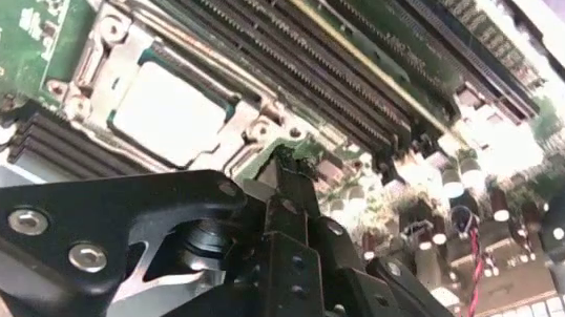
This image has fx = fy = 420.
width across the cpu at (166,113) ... 4.3 centimetres.
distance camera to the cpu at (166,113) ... 17.6 centimetres.
